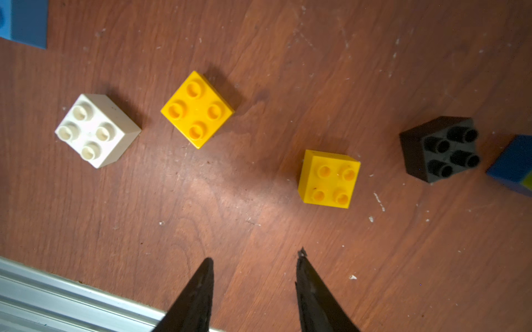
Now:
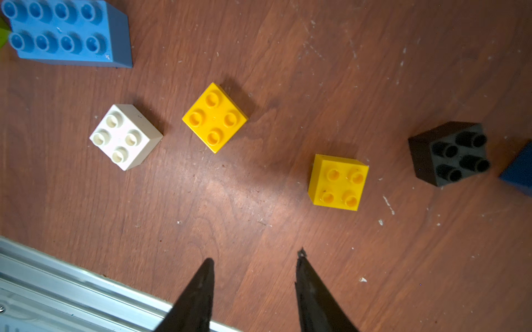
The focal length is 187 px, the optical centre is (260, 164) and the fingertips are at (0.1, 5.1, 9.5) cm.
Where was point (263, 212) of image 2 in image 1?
[251, 211]
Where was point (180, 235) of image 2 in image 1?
[163, 236]
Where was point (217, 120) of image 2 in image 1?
[200, 112]
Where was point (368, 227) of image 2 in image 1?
[359, 224]
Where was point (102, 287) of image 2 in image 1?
[78, 294]
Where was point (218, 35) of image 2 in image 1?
[200, 19]
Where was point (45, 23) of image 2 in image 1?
out of view
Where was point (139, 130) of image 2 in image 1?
[112, 123]
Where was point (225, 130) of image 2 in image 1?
[209, 123]
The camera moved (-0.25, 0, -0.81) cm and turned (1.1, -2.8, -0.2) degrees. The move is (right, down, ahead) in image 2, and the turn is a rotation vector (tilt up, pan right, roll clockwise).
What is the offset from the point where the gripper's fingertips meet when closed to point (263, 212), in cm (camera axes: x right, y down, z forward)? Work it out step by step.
In image 1: (251, 211)
Lens distortion: small
Corrected for the turn = (251, 211) rotated by (-1.1, 2.8, 0.2) degrees = (260, 215)
Disparity in x = 260 - 263 = -3 px, too small to triangulate
Depth ~ 15.7 cm
Right of the camera ~ 0.3 cm
Down from the camera ~ 3.8 cm
From the fingertips = (right, down, depth) - fingertips = (0.3, 3.8, 15.7) - (0.1, 5.1, 9.5) = (0.2, -1.3, 6.2) cm
If I closed now, would that point be between the fingertips? no
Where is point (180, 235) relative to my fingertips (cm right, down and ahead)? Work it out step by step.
In image 1: (163, 236)
Lens distortion: small
Corrected for the turn = (163, 236) rotated by (-1.1, 2.8, 0.2) degrees = (173, 238)
Disparity in x = 173 - 180 = -7 px, too small to triangulate
Depth ~ 16.5 cm
Right of the camera ~ -7.0 cm
Down from the camera ~ 5.8 cm
From the fingertips = (right, down, depth) - fingertips = (-7.0, 5.8, 16.5) - (0.1, 5.1, 9.5) = (-7.1, 0.7, 7.0) cm
If I closed now, would that point be between the fingertips? no
